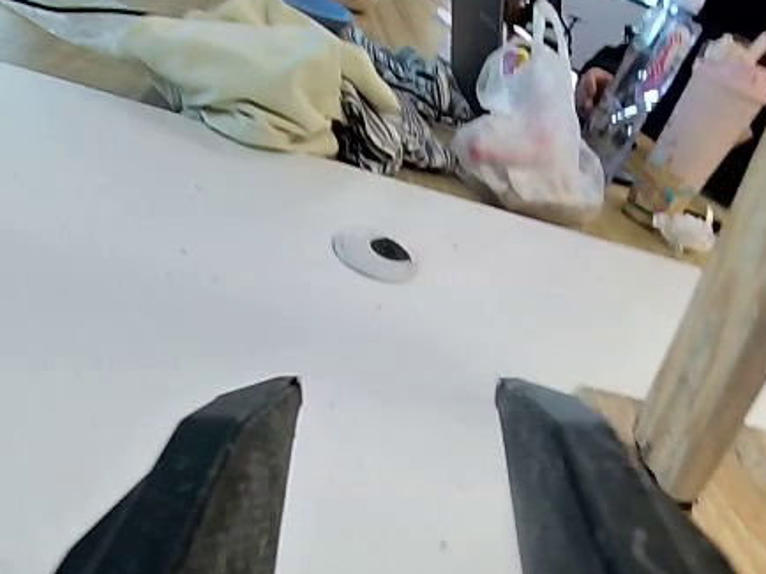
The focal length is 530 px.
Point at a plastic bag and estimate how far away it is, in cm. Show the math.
Pixel: (521, 151)
Opposite edges: (454, 142), (575, 107)
Span in the image = √((575 − 454)² + (142 − 107)²) = 126 px
Real span ≈ 12.2 cm
Depth = focal length × real span / span in the image = 530 × 12.2 / 126 = 51.3 cm
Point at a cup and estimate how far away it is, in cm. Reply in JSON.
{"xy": [729, 89], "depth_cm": 59.5}
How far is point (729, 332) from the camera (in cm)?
18.8
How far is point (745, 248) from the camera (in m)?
0.182
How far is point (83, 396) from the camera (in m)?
0.201
